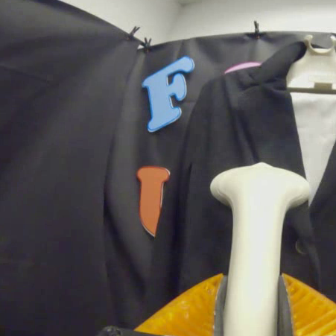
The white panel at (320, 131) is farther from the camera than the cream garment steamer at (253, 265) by 14.4 centimeters.
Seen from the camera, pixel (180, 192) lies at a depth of 36.8 centimeters.
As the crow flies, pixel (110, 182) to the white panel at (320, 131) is 81.2 centimeters.
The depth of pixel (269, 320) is 8.2 centimeters.
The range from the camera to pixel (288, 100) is 27.6 centimeters.
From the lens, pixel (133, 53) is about 101.9 centimeters away.
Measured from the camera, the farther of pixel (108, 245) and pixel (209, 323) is pixel (108, 245).
